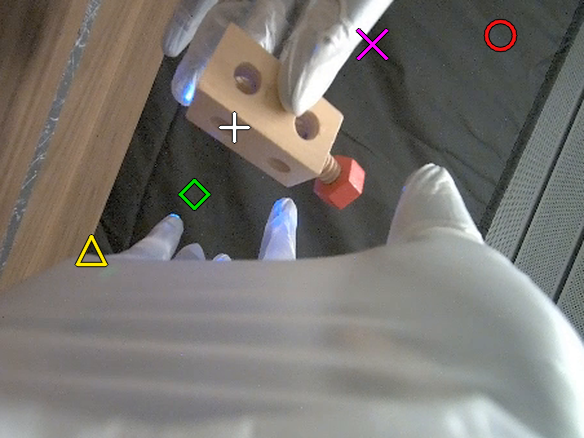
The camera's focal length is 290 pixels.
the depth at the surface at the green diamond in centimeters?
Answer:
The surface at the green diamond sits about 52.8 cm away.
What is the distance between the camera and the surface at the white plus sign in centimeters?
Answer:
I'd say 11.4 cm.
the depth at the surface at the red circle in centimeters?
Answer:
Approximately 75.4 cm.
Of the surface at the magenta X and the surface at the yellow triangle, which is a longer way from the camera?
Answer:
The surface at the magenta X lies farther out.
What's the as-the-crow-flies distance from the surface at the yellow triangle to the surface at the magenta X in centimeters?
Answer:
I get 67.7 cm.
